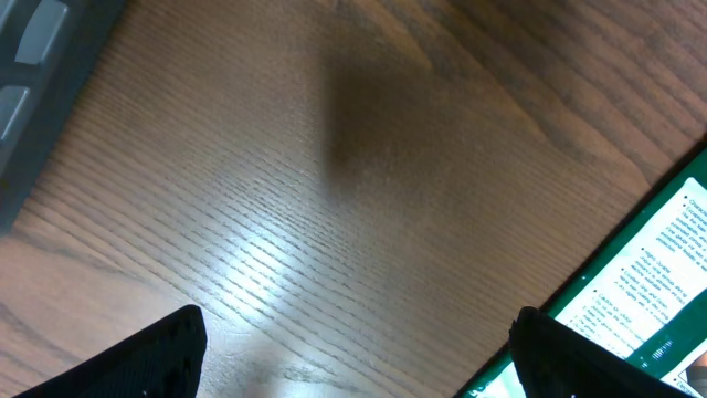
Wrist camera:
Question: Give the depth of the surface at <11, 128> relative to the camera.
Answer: 5.6 inches

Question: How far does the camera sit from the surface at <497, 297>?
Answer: 8.1 inches

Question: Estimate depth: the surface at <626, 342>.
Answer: 7.9 inches

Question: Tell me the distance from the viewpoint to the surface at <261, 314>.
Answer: 8.1 inches

